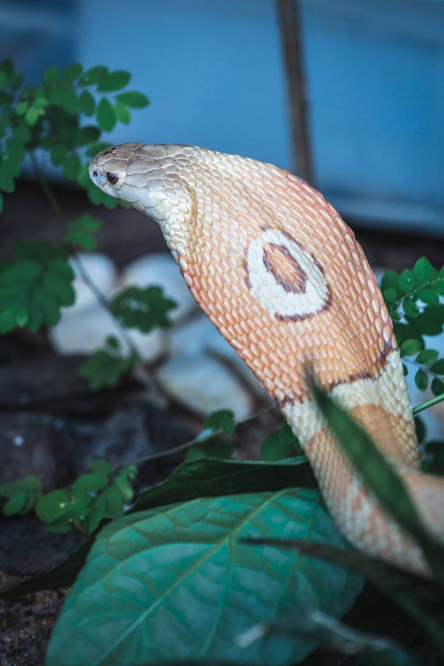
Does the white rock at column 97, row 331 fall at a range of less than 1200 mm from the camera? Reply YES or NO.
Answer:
YES
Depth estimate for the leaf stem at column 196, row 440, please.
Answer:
414 mm
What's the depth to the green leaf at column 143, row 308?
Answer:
528 mm
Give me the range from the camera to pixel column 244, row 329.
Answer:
329 mm
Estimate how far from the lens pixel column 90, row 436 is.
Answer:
526 mm
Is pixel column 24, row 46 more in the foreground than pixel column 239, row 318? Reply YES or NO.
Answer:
NO
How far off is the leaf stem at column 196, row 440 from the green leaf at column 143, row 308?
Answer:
131 mm
